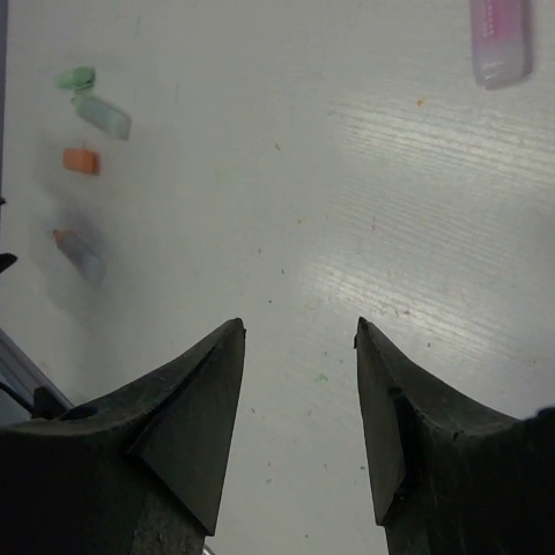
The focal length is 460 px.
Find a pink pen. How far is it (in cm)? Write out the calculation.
Pixel: (498, 41)
Edge pixels: (472, 44), (525, 43)
Apparent size = √((525 - 472)² + (44 - 43)²) = 53 px
Real size ≈ 2.5 cm
Distance = focal length · real size / apparent size = 460 · 2.5 / 53 = 21.7 cm
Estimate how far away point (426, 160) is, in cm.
25.6
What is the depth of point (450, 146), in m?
0.247
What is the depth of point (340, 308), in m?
0.300
